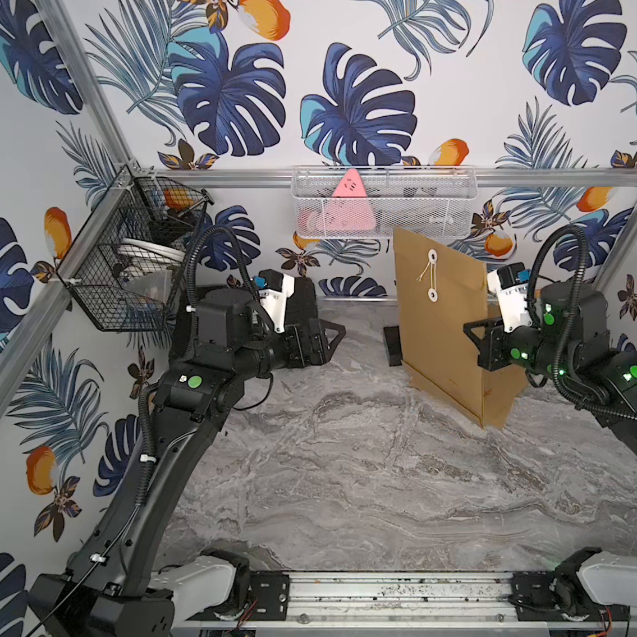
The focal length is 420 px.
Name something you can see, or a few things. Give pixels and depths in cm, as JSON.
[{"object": "aluminium base rail", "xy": [320, 601], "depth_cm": 77.3}, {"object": "black wire basket", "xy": [117, 270], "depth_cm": 85.8}, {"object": "pink triangle item", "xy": [349, 208], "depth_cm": 92.7}]
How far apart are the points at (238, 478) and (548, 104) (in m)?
1.008
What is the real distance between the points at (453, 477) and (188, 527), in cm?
55.9
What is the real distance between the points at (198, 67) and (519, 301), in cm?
73.8
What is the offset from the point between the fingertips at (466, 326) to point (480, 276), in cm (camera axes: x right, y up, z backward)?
0.2, 6.8, 8.1
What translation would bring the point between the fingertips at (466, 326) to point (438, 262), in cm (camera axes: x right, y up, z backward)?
-4.6, 10.6, -0.3
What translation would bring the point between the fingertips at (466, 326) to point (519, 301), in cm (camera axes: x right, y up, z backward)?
5.0, 3.0, 10.5
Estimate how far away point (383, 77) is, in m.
0.803
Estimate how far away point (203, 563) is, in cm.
62.8
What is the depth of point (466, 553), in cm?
81.6
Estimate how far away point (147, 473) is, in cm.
42.8
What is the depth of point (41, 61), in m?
0.714
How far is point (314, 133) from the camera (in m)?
0.893
